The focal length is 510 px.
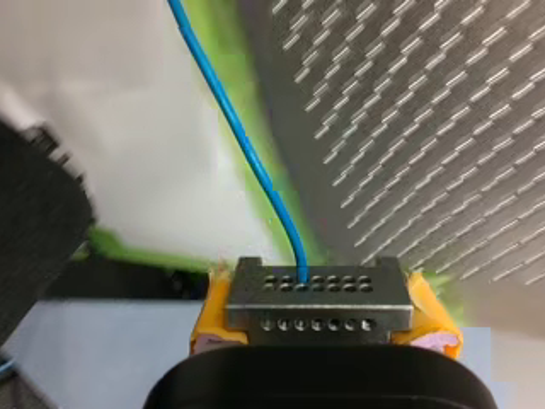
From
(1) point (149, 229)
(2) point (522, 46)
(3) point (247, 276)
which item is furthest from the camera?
(1) point (149, 229)

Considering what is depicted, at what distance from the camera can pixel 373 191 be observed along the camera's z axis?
342 millimetres

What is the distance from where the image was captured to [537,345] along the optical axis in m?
0.388

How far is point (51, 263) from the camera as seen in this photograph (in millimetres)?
561

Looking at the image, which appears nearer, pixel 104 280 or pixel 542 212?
pixel 542 212

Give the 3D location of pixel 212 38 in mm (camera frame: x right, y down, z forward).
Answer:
(-36, -101, 318)

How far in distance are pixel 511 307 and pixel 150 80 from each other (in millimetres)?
308

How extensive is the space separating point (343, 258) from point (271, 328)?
12.27 inches

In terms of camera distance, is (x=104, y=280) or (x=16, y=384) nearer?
(x=104, y=280)

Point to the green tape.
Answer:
[230,94]

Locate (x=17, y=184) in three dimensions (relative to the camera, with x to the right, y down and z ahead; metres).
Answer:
(-0.265, -0.020, 0.559)

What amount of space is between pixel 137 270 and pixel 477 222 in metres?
0.479

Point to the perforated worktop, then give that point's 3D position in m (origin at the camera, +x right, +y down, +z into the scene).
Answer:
(498, 128), at (0.119, -0.040, 0.265)

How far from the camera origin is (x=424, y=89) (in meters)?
0.271

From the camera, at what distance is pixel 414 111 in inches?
11.16

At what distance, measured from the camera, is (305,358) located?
83 millimetres

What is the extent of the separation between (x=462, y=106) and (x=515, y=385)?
303mm

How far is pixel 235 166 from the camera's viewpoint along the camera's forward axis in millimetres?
395

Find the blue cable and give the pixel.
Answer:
(244,145)

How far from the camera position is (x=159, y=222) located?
20.89 inches
